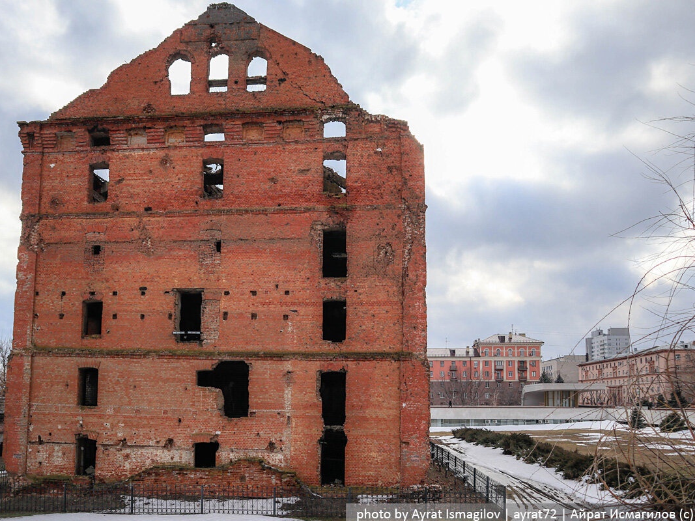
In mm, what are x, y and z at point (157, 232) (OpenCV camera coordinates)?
(-6709, -977, 19073)

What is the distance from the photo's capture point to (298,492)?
16846 millimetres

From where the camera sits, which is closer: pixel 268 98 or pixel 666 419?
pixel 666 419

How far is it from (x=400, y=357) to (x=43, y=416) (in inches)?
483

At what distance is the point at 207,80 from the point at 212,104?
1.09 metres

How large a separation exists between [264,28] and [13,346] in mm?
14513

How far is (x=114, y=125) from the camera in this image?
1980 centimetres

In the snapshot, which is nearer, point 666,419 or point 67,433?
point 666,419

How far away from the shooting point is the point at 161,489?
56.5 ft

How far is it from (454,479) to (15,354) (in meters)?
16.2

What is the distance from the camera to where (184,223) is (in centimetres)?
1906

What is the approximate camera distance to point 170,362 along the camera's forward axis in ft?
59.9

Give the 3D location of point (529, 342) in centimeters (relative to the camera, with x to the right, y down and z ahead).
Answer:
(2642, 1199, 7999)

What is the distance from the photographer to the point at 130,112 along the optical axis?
19966 mm

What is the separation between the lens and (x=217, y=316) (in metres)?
18.5

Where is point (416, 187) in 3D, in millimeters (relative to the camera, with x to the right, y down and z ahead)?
(2356, -2508, 18714)

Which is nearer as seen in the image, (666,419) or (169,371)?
(666,419)

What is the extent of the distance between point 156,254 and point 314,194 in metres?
5.95

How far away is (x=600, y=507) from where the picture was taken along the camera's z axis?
12.6ft

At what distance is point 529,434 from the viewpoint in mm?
34453

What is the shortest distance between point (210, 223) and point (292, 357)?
550 centimetres
